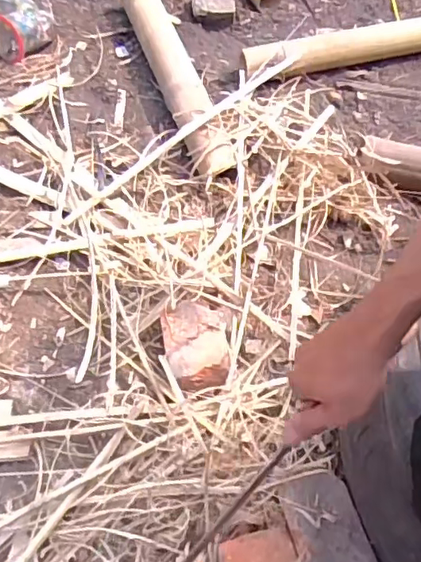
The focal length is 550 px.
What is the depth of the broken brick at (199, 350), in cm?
76.2
